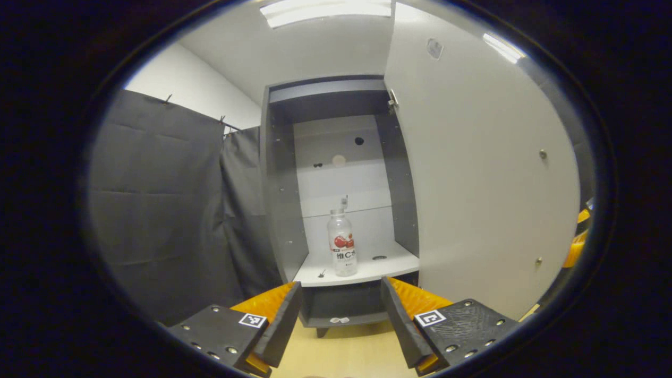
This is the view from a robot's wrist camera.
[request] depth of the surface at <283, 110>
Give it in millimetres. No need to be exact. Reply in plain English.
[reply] The surface at <283, 110> is at a depth of 508 mm.
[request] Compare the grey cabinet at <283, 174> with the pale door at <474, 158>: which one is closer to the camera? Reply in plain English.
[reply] Comparing the grey cabinet at <283, 174> with the pale door at <474, 158>, the nearer to the camera is the pale door.
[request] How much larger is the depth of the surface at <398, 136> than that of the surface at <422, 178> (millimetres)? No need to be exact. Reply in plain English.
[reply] The surface at <398, 136> is farther from the camera than the surface at <422, 178> by 111 mm.
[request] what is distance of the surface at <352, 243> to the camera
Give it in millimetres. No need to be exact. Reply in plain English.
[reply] The distance between the lens and the surface at <352, 243> is 408 mm.
